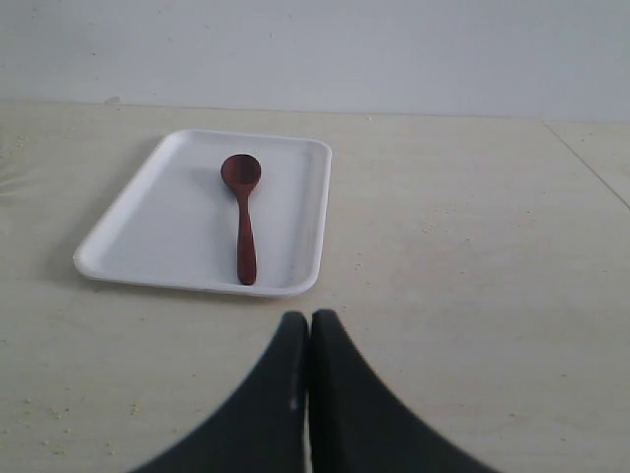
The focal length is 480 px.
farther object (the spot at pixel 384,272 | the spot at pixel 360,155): the spot at pixel 360,155
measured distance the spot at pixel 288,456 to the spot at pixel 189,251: 0.367m
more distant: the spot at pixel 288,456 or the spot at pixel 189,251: the spot at pixel 189,251
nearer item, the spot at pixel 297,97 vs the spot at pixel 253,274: the spot at pixel 253,274
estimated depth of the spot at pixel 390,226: 0.460m
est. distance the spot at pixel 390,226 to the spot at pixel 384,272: 0.068m
